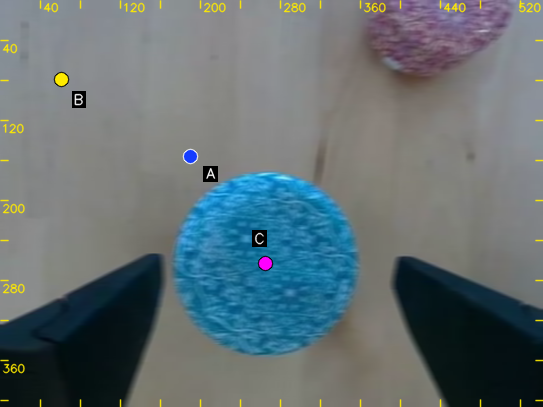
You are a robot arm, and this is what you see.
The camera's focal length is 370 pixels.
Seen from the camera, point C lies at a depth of 11.9 centimetres.
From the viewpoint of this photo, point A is 19.6 centimetres away.
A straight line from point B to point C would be 15.6 centimetres long.
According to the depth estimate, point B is 18.8 centimetres from the camera.
